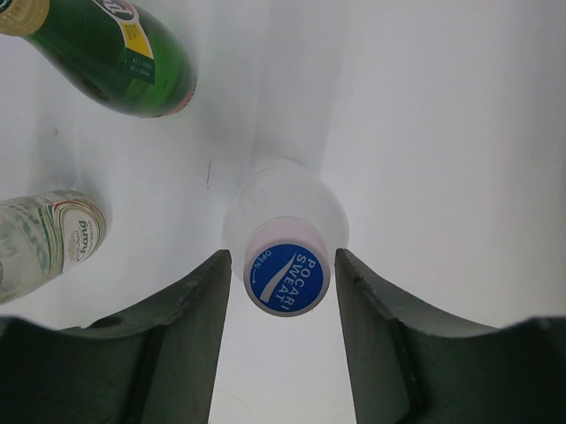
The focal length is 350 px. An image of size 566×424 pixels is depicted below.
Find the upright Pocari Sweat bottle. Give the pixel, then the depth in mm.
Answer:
(285, 278), 116 mm

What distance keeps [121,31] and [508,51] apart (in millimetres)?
307

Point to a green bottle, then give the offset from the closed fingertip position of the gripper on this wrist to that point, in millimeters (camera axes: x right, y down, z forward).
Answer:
(116, 53), offset (-85, -100, 25)

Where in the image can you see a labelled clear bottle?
(49,239)

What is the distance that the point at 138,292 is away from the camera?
333 mm

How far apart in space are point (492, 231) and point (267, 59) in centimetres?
26.4

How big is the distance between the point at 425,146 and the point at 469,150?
4.1 cm

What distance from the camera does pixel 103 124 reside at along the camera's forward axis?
30.0cm

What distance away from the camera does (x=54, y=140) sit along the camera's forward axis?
0.989ft

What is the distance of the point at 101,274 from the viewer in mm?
328

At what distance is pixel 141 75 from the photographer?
0.20 metres

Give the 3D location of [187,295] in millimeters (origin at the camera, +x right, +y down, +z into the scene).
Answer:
(-27, 22, 93)

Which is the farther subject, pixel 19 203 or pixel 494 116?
pixel 494 116

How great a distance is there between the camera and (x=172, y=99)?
0.806ft

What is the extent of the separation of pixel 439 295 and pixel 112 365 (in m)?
0.35

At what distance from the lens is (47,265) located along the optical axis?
0.748ft

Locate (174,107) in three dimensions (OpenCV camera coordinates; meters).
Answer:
(-0.086, -0.083, 0.265)

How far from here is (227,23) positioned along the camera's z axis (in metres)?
0.29

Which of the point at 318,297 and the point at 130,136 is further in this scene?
the point at 130,136

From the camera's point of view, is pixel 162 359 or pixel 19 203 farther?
pixel 19 203
